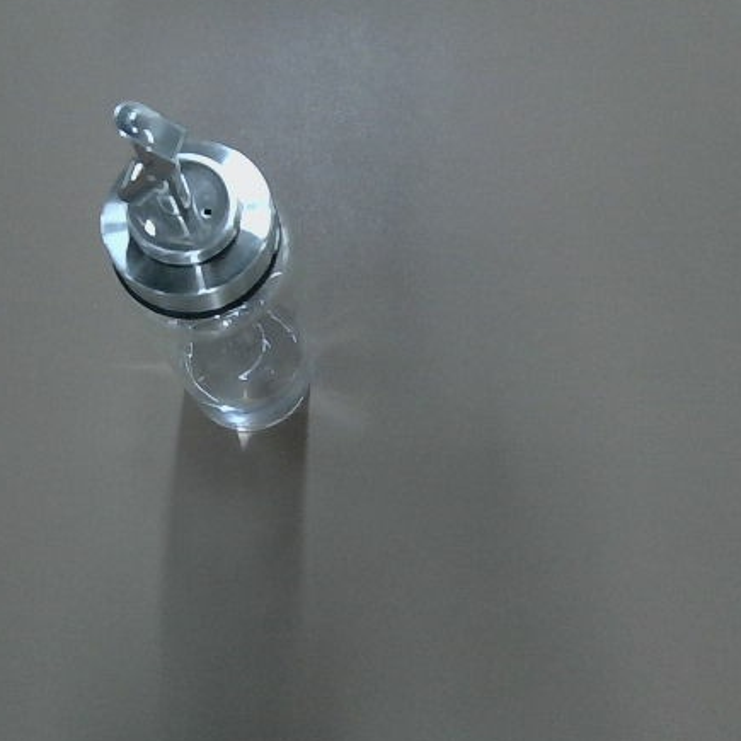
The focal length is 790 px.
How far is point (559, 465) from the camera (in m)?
0.37
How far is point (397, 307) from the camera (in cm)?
39.3
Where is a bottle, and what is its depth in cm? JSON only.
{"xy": [195, 232], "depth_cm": 22.2}
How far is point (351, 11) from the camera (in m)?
0.45
